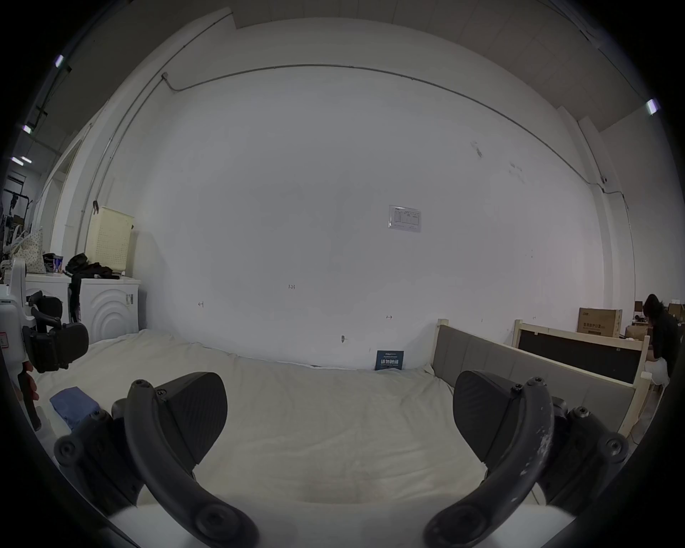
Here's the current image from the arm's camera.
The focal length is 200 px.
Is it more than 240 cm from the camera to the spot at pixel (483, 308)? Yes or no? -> no
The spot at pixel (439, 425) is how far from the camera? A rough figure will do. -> 54 cm from the camera.
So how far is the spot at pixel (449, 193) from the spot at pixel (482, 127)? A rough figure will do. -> 101 cm or so.
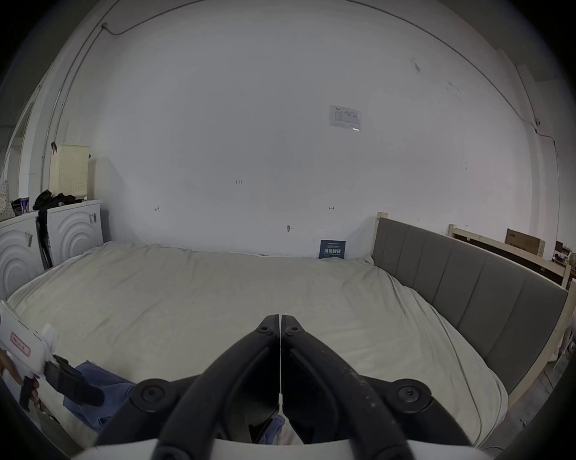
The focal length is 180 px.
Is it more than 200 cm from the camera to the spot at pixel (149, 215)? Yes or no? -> no
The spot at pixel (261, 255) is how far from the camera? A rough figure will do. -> 118 cm from the camera.
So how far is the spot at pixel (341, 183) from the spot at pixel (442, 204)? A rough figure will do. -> 97 cm or so.
